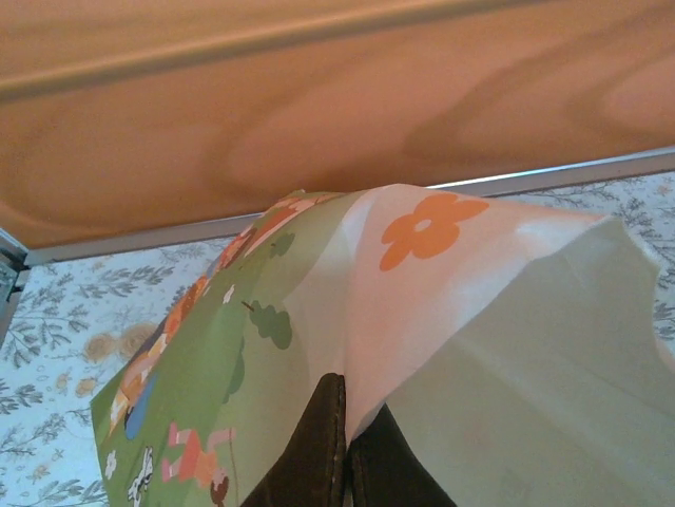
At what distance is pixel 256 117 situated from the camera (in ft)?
1.285

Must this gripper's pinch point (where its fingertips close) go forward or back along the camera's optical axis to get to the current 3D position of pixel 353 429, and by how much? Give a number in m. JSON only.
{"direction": "back", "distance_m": 0.028}

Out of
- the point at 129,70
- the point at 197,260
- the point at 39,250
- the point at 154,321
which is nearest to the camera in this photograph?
the point at 129,70

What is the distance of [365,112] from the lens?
0.399 metres

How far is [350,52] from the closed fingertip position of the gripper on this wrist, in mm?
327

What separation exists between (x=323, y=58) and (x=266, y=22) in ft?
0.181

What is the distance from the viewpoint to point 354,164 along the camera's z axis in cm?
44.7

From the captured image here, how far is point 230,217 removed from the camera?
0.485 m

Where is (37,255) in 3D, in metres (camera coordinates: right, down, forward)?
(-0.365, 0.003, 0.494)

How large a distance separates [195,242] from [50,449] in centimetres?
22.8

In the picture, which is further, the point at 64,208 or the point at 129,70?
the point at 64,208

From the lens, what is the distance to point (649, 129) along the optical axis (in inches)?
17.53

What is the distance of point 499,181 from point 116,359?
438 mm

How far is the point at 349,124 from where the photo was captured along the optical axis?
0.407 meters

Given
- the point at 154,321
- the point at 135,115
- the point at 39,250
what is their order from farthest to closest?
the point at 39,250 > the point at 154,321 > the point at 135,115

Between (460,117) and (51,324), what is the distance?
0.468 meters

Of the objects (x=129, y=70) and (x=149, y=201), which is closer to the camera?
(x=129, y=70)

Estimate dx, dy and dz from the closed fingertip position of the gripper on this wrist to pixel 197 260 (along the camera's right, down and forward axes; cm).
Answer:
(-15.3, -2.5, 34.7)

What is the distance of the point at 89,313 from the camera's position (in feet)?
1.380

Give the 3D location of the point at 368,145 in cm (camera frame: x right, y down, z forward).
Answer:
(3.2, -11.2, 43.0)

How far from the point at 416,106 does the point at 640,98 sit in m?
0.233

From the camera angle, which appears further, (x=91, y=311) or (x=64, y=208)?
(x=64, y=208)

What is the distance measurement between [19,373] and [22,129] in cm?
23.1

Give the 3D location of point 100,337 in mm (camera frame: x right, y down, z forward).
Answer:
(-235, 84, 403)

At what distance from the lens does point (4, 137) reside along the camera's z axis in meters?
0.380

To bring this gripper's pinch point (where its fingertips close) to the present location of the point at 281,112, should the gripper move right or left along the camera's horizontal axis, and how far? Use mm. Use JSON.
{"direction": "left", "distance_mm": 56}

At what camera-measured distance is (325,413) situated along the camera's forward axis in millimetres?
72
